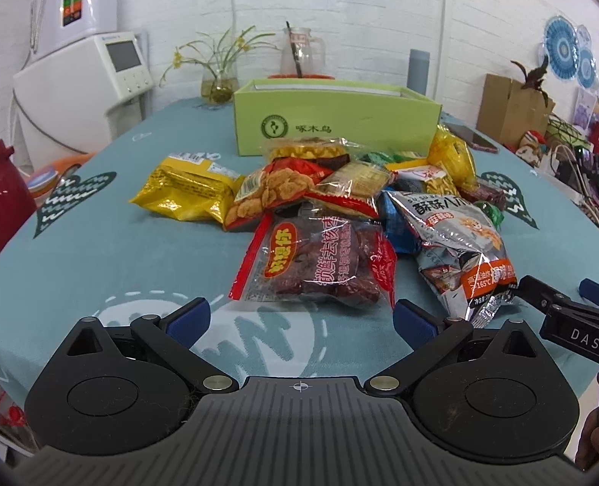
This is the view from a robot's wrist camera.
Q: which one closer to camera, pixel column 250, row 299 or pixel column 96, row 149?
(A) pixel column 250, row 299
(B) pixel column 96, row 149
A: A
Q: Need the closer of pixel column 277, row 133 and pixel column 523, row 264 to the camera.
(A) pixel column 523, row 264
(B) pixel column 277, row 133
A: A
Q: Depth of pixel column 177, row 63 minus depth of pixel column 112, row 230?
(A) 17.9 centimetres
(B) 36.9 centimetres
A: B
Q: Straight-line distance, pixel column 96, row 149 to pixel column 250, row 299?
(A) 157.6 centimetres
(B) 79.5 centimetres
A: B
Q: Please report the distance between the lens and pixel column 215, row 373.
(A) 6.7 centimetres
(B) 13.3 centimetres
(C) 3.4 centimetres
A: A
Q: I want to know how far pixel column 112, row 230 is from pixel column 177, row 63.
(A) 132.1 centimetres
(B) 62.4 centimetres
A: B
